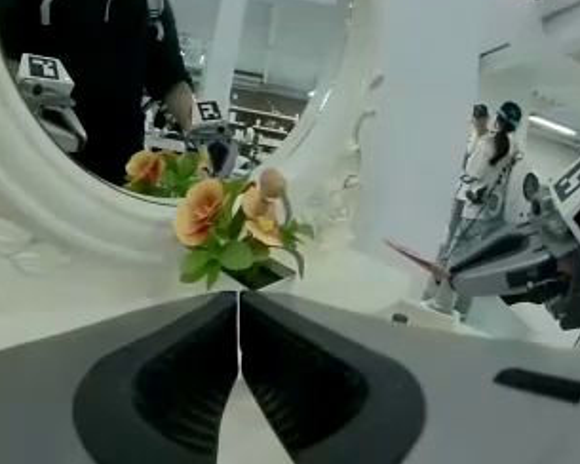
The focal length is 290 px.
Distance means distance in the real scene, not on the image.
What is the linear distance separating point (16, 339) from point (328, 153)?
1.338 feet

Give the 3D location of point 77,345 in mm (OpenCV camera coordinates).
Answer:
(-56, 35, 67)

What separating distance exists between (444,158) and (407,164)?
0.166 metres

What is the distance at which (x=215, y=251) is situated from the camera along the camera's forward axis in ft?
0.725

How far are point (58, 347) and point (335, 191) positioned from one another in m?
0.416

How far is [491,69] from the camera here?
3.005 metres

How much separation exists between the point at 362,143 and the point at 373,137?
49 millimetres

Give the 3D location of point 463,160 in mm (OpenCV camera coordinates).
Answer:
(507, -182, 780)

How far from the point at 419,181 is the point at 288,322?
2.262ft

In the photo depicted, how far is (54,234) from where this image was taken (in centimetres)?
17.8

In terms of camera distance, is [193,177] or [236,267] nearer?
[236,267]

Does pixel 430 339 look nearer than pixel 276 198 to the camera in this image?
Yes

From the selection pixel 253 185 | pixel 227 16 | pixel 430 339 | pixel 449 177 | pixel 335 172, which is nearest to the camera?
pixel 430 339

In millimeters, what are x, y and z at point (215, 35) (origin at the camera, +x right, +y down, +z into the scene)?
(-681, -1904, 2287)

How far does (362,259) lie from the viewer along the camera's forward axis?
0.552 metres

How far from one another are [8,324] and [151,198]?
7.09 inches

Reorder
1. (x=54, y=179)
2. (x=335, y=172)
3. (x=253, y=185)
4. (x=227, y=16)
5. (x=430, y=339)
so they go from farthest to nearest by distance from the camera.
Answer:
(x=227, y=16)
(x=335, y=172)
(x=253, y=185)
(x=54, y=179)
(x=430, y=339)

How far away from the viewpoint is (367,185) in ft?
1.824

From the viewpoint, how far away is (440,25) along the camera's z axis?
58.0cm

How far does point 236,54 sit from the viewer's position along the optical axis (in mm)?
2403

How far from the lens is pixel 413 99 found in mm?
592

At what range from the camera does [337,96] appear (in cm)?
39.8

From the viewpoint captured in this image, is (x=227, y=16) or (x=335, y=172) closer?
(x=335, y=172)
